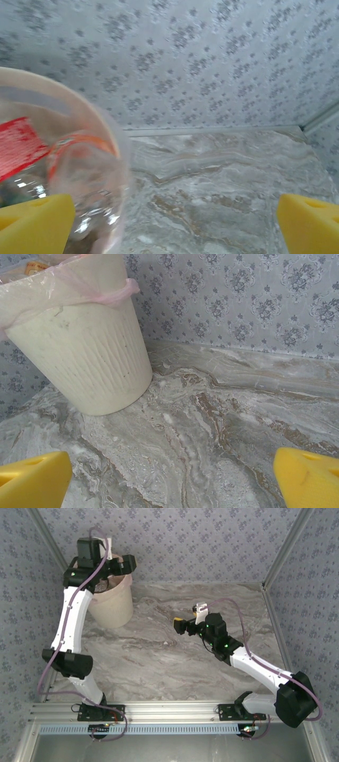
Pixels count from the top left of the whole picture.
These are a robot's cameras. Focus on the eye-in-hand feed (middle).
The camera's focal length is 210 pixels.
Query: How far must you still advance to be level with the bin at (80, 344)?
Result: roughly 28.1 centimeters
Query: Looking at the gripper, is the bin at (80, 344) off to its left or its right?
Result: left
